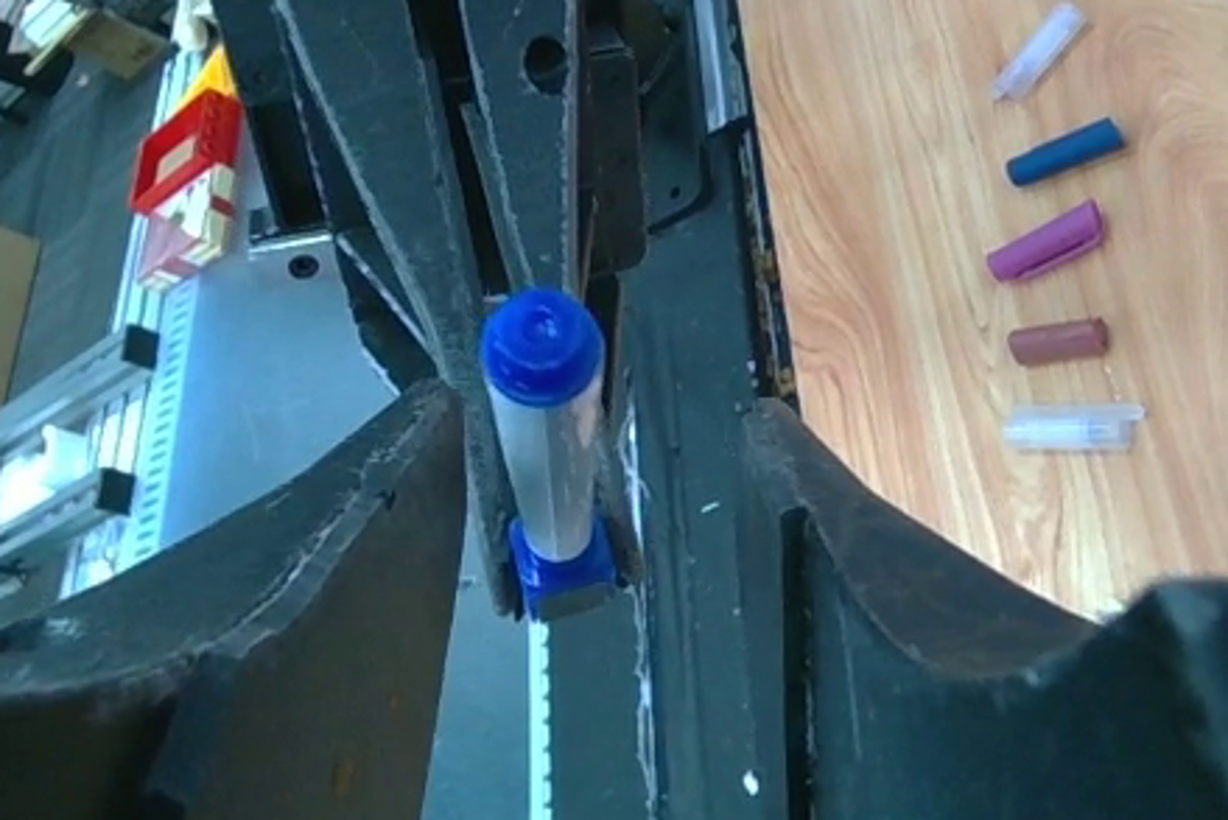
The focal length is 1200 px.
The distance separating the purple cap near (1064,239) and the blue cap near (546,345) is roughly 34.6 cm.
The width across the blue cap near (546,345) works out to 1.0 cm.
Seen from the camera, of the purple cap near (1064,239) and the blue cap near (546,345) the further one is the purple cap.
